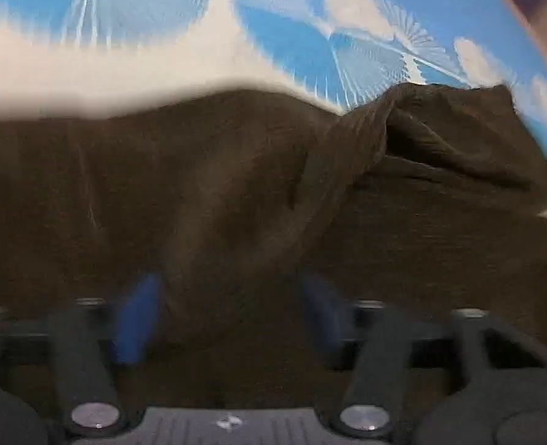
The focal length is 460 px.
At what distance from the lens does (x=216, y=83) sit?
0.390 meters

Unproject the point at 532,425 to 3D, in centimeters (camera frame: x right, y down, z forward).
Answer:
(4.0, 3.2, 5.7)

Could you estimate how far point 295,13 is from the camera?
521 mm

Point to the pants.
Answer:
(245,204)

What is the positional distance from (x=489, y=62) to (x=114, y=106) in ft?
2.475

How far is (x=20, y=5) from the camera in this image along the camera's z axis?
1.050 feet

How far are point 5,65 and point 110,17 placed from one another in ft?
0.387

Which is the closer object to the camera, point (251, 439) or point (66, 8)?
point (251, 439)

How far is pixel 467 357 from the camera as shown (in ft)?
0.265

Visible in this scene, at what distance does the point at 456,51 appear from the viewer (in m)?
0.728

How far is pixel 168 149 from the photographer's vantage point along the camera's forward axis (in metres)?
0.294

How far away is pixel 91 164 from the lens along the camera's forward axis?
0.258 meters

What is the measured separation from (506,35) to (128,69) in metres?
0.981

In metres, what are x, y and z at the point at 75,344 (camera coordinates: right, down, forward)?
(-0.038, 0.025, 0.082)

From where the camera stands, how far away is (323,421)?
6.4 cm

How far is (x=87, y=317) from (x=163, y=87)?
0.298m

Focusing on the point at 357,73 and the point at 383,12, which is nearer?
the point at 357,73
